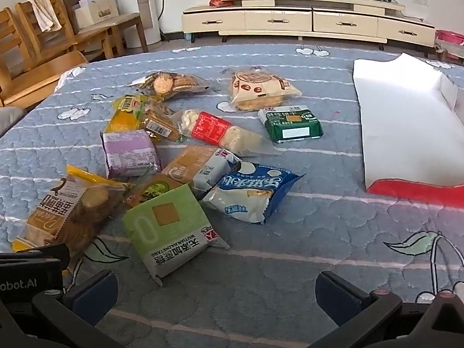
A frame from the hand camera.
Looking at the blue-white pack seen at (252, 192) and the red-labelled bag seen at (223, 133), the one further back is the red-labelled bag.
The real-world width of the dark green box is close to 0.056 meters.
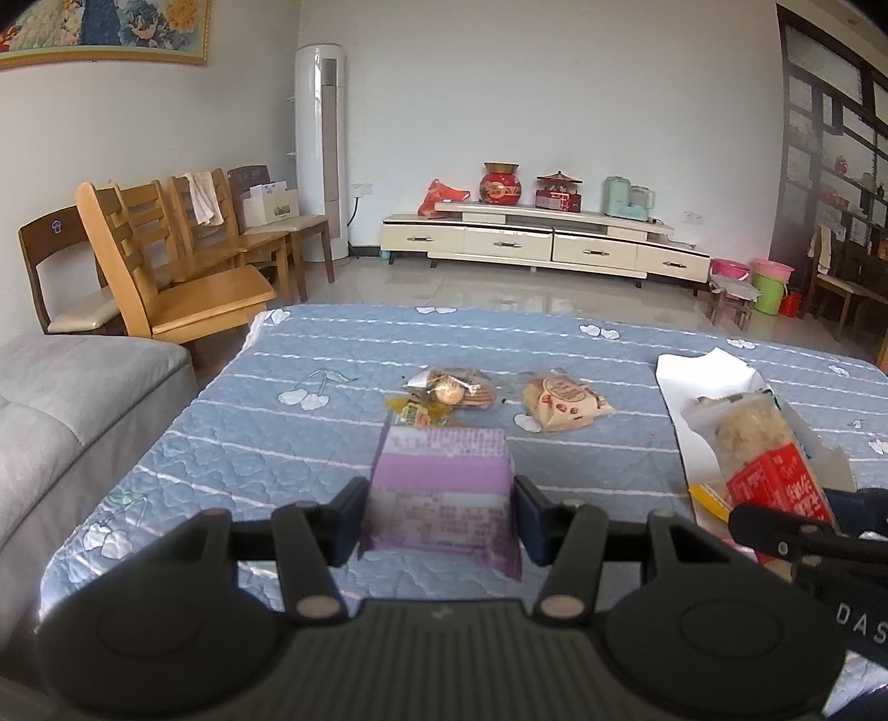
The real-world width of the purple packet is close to 0.044 meters.
